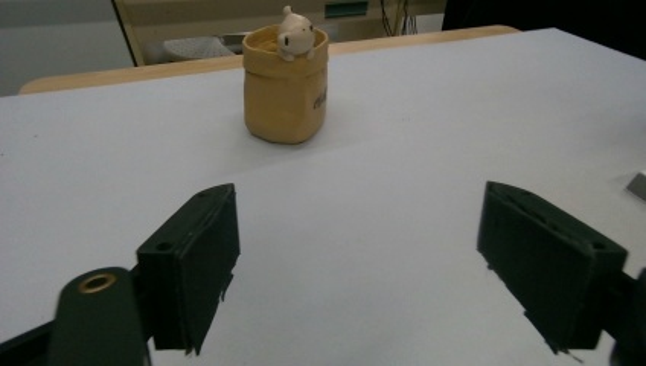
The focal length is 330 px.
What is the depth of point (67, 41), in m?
1.128
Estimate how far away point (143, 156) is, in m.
0.274
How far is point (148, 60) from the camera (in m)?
1.308
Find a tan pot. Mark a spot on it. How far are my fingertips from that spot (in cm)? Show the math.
Where the fingertips would meet: at (351, 205), depth ≈ 11.4 cm
Tan pot: at (285, 84), depth ≈ 25.5 cm
Ahead = object depth - fingertip depth = 25.5 - 11.4 = 14.1 cm
Right of the fingertips ≈ -3.9 cm
Down from the fingertips ≈ -8.3 cm
Distance = √(ahead² + right² + down²) = √(14.1² + (-3.9)² + (-8.3)²) = 16.8 cm
